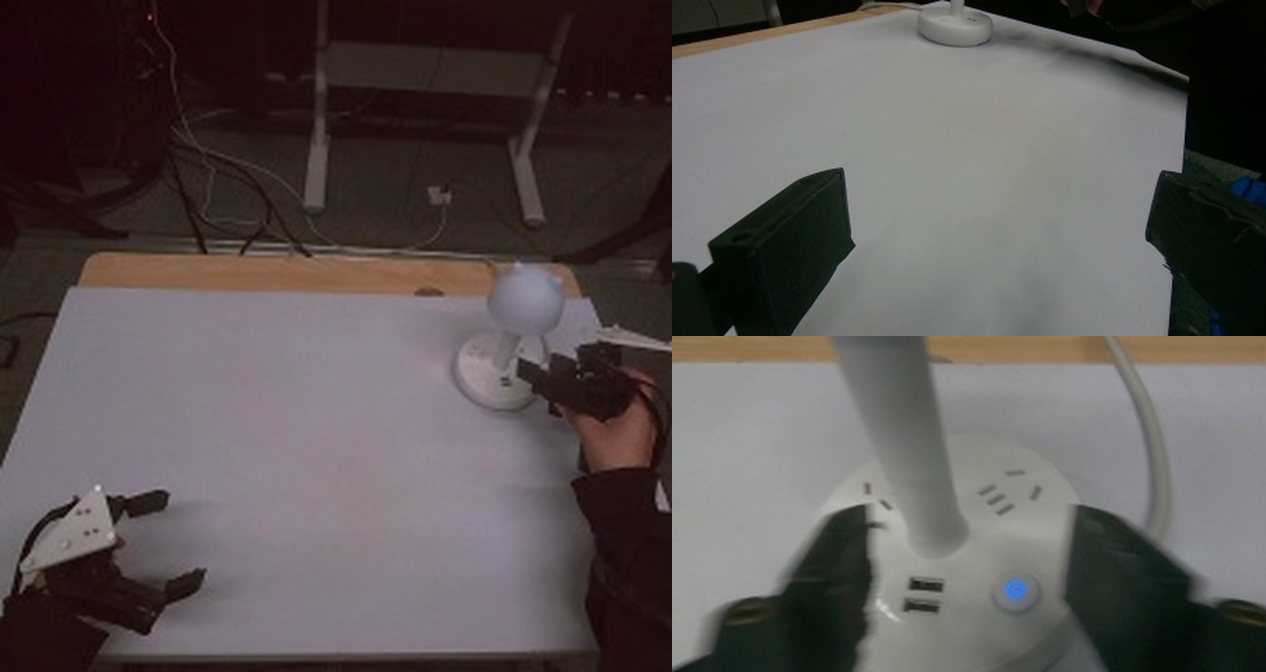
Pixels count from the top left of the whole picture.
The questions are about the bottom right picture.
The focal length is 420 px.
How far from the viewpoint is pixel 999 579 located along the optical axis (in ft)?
0.501

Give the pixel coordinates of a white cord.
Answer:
(1140, 410)

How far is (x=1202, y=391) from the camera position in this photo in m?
0.244

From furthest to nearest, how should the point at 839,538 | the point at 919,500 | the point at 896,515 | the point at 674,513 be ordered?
the point at 674,513
the point at 896,515
the point at 919,500
the point at 839,538

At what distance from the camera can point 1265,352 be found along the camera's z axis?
282 millimetres

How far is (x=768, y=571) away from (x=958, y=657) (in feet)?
0.386

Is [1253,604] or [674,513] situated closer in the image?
[1253,604]

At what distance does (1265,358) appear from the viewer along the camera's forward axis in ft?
0.914

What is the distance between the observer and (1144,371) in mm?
259

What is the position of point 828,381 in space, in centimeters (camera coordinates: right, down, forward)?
(-10.2, -8.8, 29.7)

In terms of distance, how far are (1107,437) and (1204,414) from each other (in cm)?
5.1

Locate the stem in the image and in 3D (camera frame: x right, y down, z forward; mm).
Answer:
(905, 420), at (-17, -22, 112)

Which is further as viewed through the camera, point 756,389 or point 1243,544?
point 756,389

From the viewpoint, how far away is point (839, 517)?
3.75 inches

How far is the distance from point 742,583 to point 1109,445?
0.656 feet

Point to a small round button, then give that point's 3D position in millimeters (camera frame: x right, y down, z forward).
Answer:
[1016, 593], at (16, 31, 149)

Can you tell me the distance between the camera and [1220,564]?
7.13 inches

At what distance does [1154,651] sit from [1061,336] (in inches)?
11.35

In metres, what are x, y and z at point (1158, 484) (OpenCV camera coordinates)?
(0.086, -0.009, 0.203)

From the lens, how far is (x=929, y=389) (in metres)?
0.111
